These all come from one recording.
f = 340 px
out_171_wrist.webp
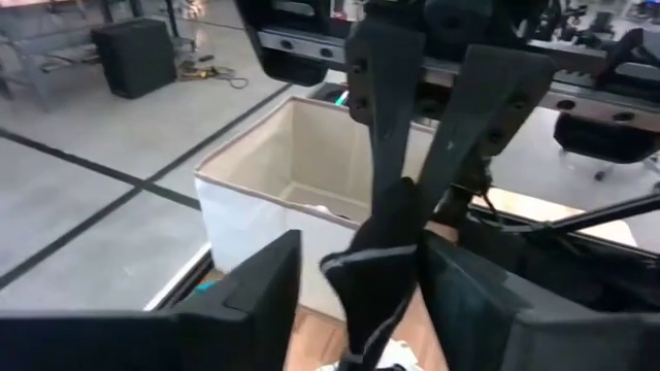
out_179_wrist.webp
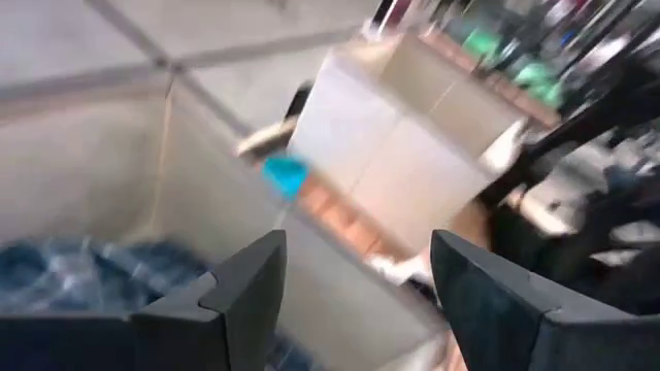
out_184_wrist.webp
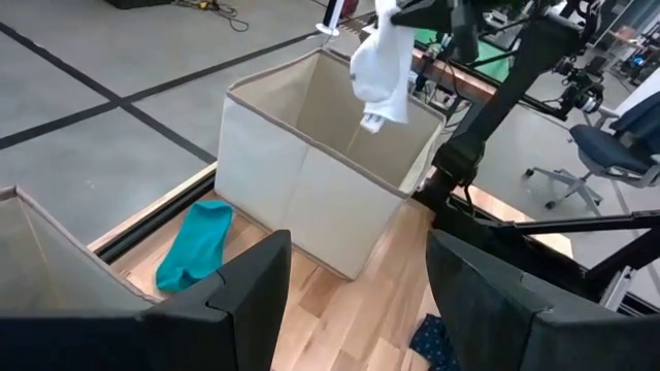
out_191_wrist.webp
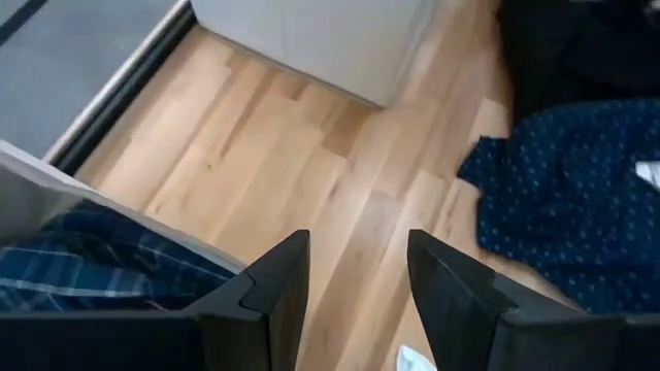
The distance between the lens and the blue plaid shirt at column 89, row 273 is 280 mm.
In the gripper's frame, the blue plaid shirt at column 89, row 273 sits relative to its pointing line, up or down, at 108 mm down.
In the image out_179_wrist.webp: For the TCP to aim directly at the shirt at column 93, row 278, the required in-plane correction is 184 mm left and 88 mm down.
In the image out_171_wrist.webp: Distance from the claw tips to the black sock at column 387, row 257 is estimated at 9 mm.
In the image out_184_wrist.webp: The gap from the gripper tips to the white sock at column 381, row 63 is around 394 mm.
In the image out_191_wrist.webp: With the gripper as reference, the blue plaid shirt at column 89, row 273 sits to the left.
